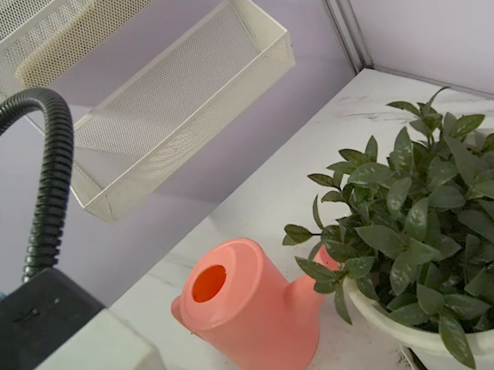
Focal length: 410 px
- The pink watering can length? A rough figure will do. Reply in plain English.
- It's 0.15 m long.
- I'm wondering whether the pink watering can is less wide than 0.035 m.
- nope
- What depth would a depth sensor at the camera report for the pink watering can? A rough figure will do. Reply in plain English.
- It's about 0.36 m away.
